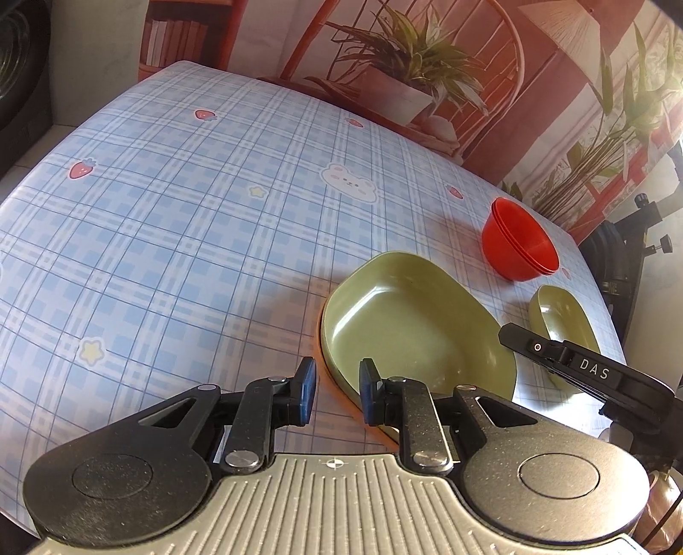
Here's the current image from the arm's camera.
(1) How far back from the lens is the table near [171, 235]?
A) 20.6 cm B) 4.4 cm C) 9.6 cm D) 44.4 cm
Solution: A
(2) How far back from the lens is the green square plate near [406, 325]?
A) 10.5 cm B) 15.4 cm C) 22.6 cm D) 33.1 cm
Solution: C
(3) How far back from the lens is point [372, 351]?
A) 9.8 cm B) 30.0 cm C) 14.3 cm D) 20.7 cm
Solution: D
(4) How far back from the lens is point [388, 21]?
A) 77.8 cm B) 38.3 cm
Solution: B
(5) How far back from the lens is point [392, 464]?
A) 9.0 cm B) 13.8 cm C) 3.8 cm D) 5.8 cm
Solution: D
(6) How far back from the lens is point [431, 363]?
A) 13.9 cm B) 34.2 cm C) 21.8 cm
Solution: C
